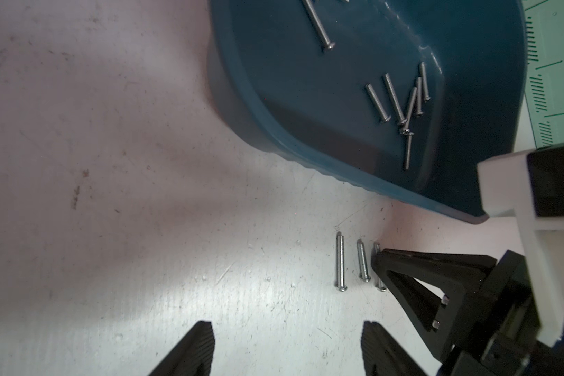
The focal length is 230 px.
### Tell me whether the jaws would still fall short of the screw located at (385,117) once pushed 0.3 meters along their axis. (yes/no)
No.

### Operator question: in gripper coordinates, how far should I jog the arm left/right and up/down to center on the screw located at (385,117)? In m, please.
Right by 0.084 meters, up by 0.061 meters.

